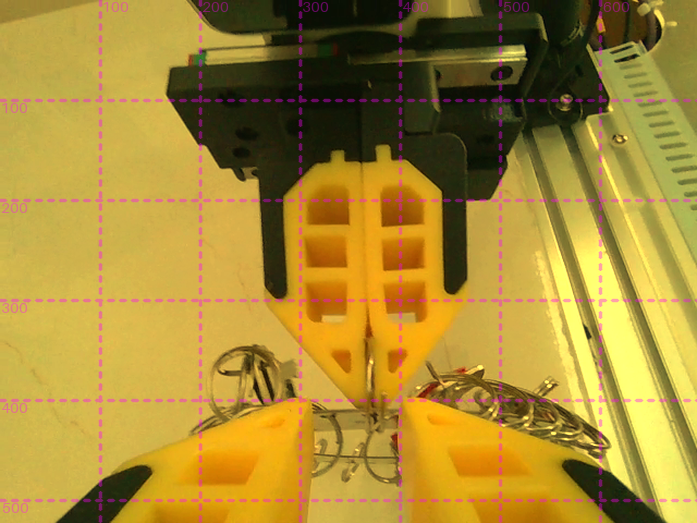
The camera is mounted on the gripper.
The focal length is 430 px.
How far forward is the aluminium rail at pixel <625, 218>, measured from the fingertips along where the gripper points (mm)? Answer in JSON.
{"result_mm": 213}

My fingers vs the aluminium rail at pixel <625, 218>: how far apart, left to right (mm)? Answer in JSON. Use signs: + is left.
{"left_mm": -191}

